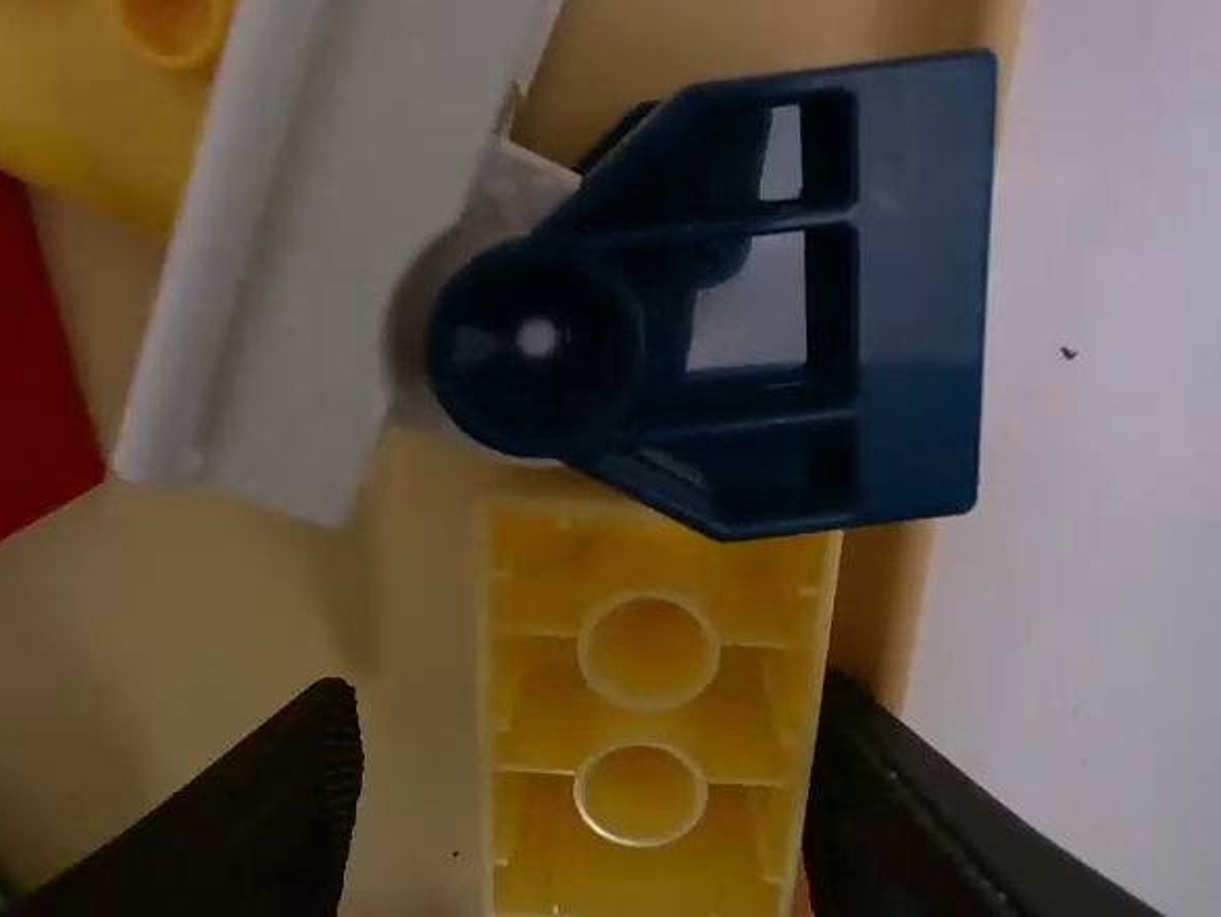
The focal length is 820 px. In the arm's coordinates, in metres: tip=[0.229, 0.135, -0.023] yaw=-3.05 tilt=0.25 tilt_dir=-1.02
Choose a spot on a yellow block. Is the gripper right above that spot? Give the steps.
Yellow block: at (651, 717)
Spot straight below the gripper: (578, 719)
Error right in the picture ≈ 0.009 m
Error up in the picture ≈ 0.009 m
Picture right, in the arm's axes = (cos(yaw), sin(yaw)) = (cos(-3.05), sin(-3.05)) = (-0.996, -0.091)
Picture up, in the arm's axes = (-sin(yaw), cos(yaw)) = (0.091, -0.996)
Move = error right × picture right + error up × picture up = 0.009 × (-0.996, -0.091) + 0.009 × (0.091, -0.996) = (-0.008, -0.010) m
Target = tip + move = (0.229, 0.135) + (-0.008, -0.010) = (0.221, 0.125) m
Distance to move = √((-0.008)² + (-0.010)²) = 0.013 m
Lined up (within 0.02 m)? 0.013 < 0.02, so yes
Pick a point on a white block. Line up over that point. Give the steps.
White block: at (338, 190)
Spot straight below the gripper: (578, 719)
Error right in the picture ≈ -0.011 m
Error up in the picture ≈ 0.058 m
Picture right, in the arm's axes = (cos(yaw), sin(yaw)) = (cos(-3.05), sin(-3.05)) = (-0.996, -0.091)
Picture up, in the arm's axes = (-sin(yaw), cos(yaw)) = (0.091, -0.996)
Move = error right × picture right + error up × picture up = -0.011 × (-0.996, -0.091) + 0.058 × (0.091, -0.996) = (0.016, -0.057) m
Target = tip + move = (0.229, 0.135) + (0.016, -0.057) = (0.245, 0.078) m
Distance to move = √(0.016² + (-0.057)²) = 0.059 m
Already lined up (within 0.02 m)? 0.059 ≥ 0.02, so no
